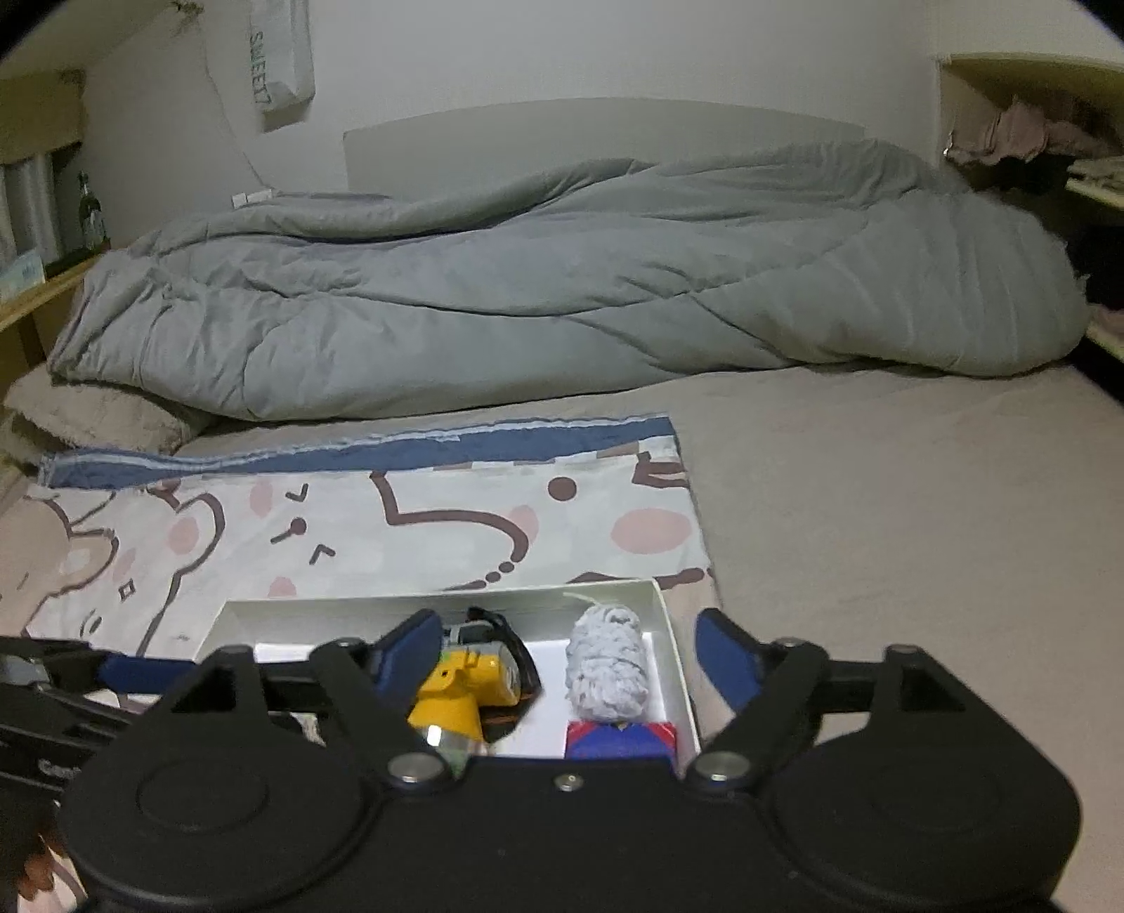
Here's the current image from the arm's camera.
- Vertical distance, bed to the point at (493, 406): 0.0 inches
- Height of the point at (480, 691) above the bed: 2.3 inches
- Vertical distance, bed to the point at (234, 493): 1.9 inches
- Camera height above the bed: 12.2 inches
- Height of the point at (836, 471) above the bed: 0.0 inches
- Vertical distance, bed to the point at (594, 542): 0.6 inches
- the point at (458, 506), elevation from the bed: 1.0 inches
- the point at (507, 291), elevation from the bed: 4.8 inches
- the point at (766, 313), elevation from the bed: 3.2 inches
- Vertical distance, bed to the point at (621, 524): 0.8 inches
